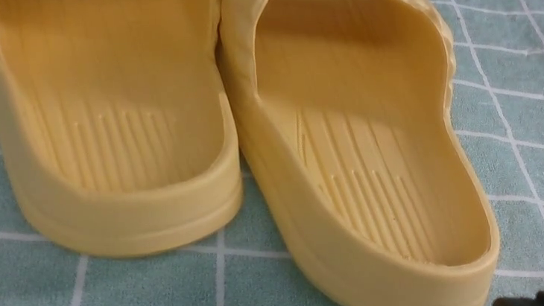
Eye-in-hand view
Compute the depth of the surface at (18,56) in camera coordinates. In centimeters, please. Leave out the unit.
26.7
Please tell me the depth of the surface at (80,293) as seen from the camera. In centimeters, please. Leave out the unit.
21.6
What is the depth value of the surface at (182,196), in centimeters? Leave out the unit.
22.0
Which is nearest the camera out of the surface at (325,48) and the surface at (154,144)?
surface at (154,144)
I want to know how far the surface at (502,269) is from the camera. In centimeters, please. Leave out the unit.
26.2
